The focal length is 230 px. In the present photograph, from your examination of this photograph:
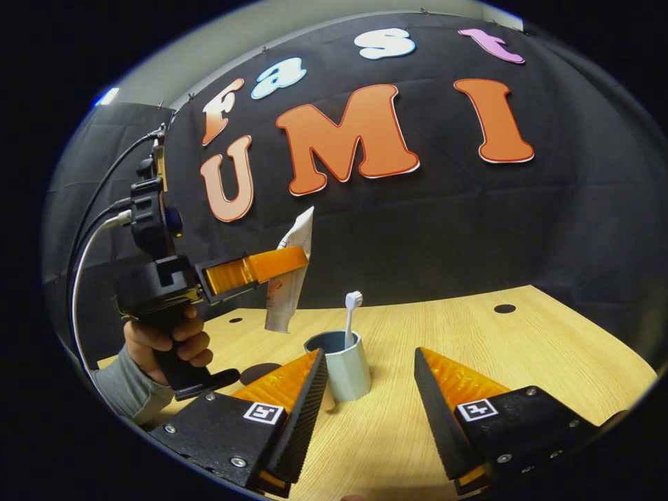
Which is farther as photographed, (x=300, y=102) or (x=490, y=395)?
(x=300, y=102)

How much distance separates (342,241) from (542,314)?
1.893ft

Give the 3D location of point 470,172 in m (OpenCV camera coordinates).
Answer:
(0.330, -0.226, 0.447)

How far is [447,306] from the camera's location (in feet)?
1.77

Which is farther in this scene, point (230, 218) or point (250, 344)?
point (230, 218)

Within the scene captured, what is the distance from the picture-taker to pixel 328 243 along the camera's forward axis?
66.3 cm

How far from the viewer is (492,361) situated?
253mm

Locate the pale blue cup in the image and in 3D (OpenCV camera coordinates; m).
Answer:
(344, 372), at (0.009, 0.187, 0.262)

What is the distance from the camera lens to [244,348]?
50.0 cm

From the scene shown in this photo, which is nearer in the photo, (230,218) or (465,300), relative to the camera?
(465,300)

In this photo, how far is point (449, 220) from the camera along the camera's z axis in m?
0.51

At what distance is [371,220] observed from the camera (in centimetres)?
59.2

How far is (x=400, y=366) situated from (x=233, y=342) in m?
0.46

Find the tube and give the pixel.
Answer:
(286, 296)

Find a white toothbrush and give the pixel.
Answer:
(351,302)

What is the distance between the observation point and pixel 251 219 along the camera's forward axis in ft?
2.41

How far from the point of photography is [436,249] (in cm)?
55.4

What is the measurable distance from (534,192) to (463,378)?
1.943 ft

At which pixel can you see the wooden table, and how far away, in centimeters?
(510,355), 24.6 centimeters

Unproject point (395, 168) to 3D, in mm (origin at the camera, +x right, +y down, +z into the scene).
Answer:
(149, -238, 513)

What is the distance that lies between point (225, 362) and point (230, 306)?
1.825ft

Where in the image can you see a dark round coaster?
(259, 372)
